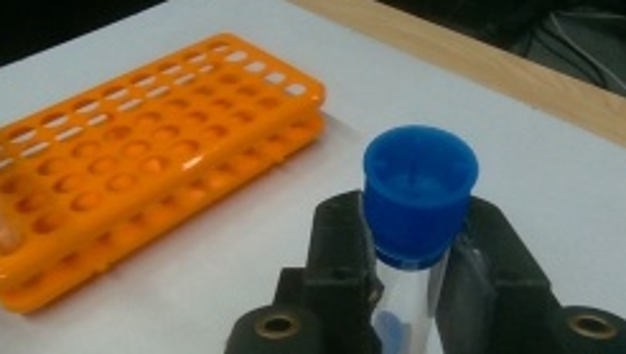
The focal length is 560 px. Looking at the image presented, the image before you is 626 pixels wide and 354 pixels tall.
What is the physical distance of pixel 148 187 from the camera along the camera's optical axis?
328mm

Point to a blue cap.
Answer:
(421,194)

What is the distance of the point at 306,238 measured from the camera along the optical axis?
353 mm

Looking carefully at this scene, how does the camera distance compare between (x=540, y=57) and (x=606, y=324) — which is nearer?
(x=606, y=324)

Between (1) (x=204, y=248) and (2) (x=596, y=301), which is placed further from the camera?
(1) (x=204, y=248)

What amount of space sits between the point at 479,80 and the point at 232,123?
10.24 inches

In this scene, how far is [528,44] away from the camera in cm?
175.4

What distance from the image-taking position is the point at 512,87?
50.3 cm

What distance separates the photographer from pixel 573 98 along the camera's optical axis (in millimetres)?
488

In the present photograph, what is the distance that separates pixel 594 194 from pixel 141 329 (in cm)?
30.3

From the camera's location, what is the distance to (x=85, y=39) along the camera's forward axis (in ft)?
1.868

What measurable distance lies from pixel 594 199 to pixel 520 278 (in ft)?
1.096

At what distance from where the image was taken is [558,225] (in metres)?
0.348

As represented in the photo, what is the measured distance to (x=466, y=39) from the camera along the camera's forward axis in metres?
0.572

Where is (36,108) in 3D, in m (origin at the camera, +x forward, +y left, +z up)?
(0.484, 0.232, 0.057)

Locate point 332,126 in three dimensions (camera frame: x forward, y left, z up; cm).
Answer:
(44.1, -1.6, 3.9)

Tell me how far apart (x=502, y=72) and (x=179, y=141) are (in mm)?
321

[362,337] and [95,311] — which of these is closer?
[362,337]
